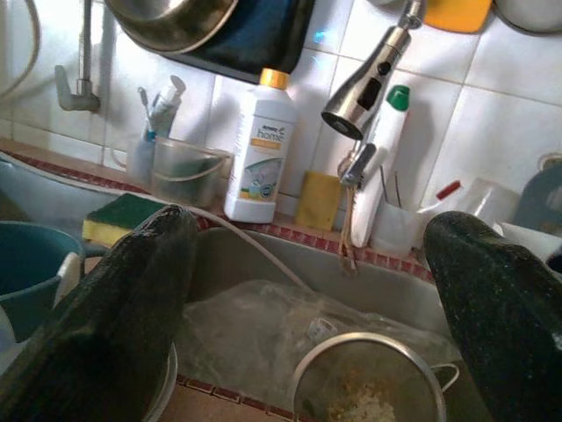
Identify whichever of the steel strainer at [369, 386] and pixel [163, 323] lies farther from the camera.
The steel strainer at [369, 386].
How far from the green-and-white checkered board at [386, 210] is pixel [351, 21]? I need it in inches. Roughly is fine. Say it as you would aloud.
No green-and-white checkered board in this image.
